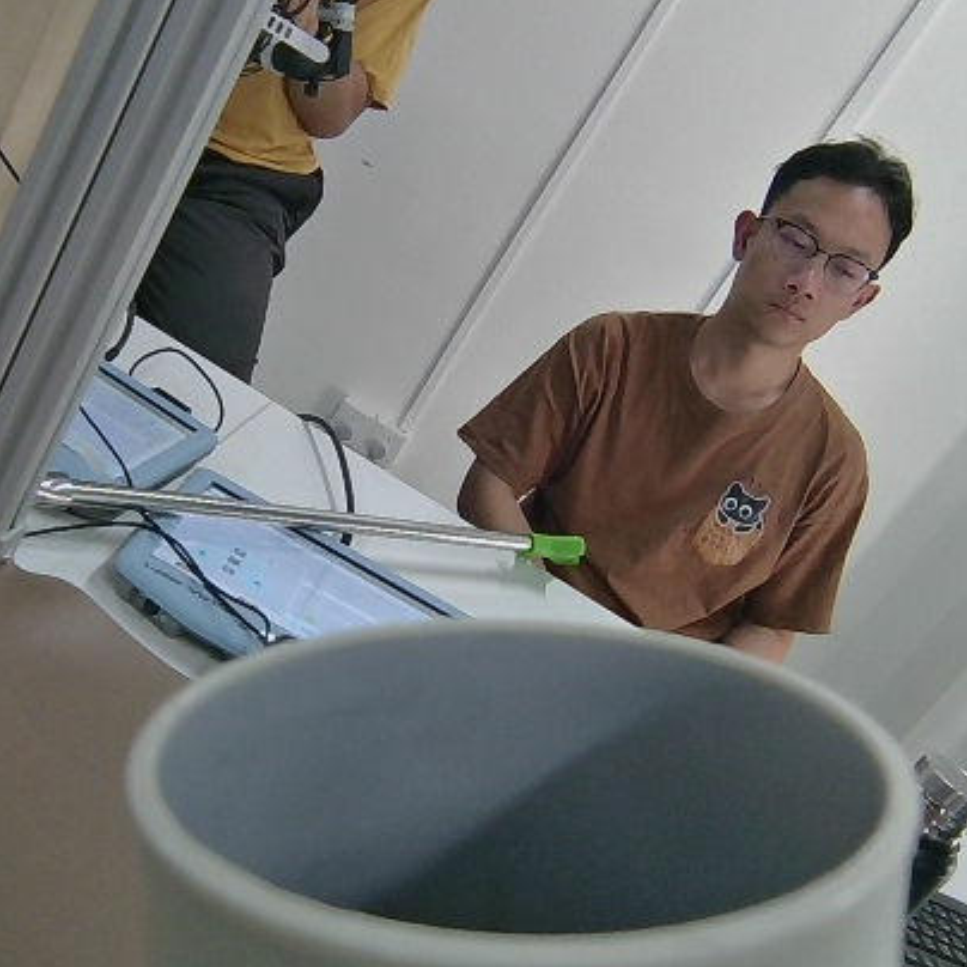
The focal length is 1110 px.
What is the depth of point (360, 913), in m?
0.16
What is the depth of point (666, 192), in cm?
231.2
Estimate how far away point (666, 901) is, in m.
0.15
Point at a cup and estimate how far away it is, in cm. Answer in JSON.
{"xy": [460, 831], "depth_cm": 15.7}
